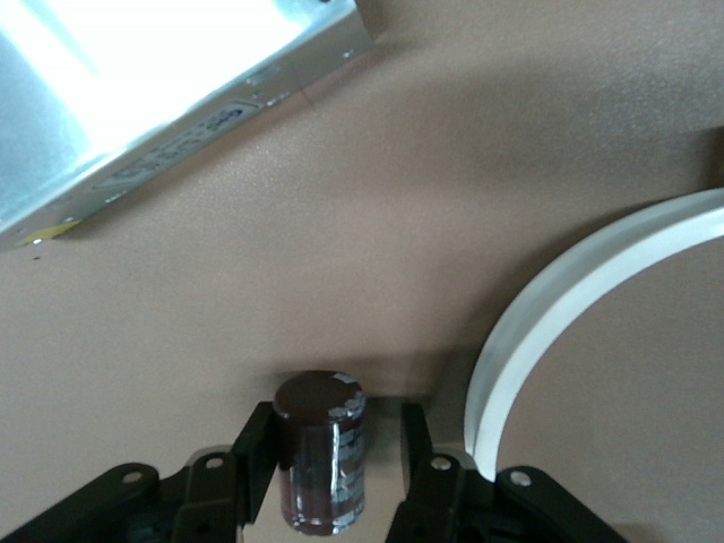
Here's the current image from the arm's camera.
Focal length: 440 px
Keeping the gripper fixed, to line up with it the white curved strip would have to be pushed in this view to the left.
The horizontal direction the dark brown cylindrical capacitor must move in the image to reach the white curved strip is right.
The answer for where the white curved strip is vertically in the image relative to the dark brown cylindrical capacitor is up.
